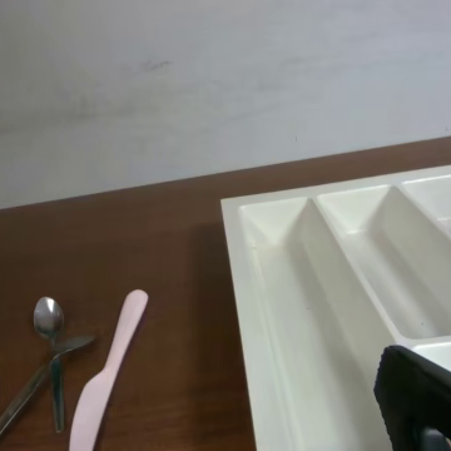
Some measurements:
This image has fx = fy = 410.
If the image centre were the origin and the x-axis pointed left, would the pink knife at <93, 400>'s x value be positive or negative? positive
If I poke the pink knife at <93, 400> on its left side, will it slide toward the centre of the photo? yes
